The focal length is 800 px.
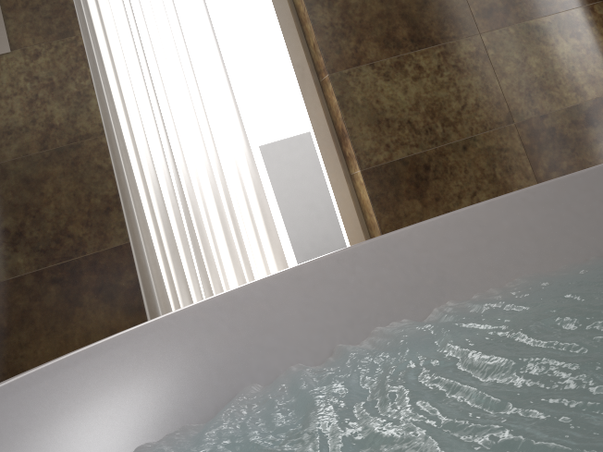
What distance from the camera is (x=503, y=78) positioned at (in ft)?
9.94

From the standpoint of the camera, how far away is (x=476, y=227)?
1.46 metres

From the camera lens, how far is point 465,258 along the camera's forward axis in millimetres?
1428

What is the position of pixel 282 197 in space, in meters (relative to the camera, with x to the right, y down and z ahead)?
(-0.13, -0.19, 5.45)

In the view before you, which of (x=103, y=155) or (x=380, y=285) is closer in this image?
(x=380, y=285)

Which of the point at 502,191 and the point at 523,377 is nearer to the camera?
the point at 523,377

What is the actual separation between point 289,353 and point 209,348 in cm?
12

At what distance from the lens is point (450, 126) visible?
2.96 metres

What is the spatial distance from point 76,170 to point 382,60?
1.15m

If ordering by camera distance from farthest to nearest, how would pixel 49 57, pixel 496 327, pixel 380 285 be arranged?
pixel 49 57 > pixel 380 285 > pixel 496 327

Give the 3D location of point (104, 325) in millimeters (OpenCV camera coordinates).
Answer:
(-616, 299, 2633)

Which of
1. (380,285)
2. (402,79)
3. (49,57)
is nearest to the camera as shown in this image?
(380,285)

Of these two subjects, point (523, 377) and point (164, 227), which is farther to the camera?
point (164, 227)

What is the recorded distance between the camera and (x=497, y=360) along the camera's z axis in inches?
36.0

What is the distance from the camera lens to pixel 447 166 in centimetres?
295

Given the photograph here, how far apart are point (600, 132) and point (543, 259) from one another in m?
1.89

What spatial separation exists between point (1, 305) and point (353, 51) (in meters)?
1.45

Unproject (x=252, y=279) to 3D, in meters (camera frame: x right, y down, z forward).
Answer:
(-0.16, 0.16, 2.71)

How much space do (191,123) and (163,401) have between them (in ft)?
5.54

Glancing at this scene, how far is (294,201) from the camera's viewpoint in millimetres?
5466

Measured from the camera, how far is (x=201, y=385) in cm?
115

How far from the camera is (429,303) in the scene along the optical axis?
1.38 metres

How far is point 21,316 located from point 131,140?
624 mm
